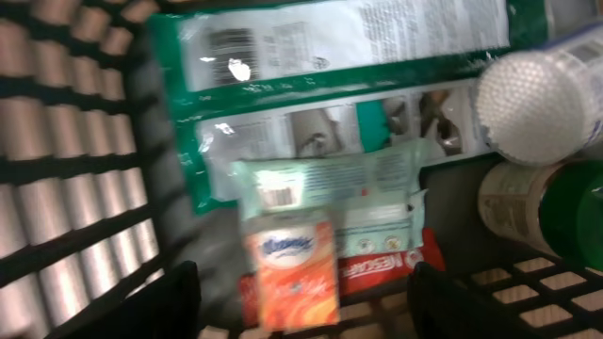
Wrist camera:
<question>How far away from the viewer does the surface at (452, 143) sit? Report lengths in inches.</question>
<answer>9.1 inches.</answer>
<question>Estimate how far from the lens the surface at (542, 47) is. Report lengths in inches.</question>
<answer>7.3 inches.</answer>
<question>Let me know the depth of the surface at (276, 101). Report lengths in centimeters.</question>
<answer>21.0 centimeters.</answer>
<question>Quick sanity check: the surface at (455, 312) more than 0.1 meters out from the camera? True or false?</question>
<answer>False.</answer>
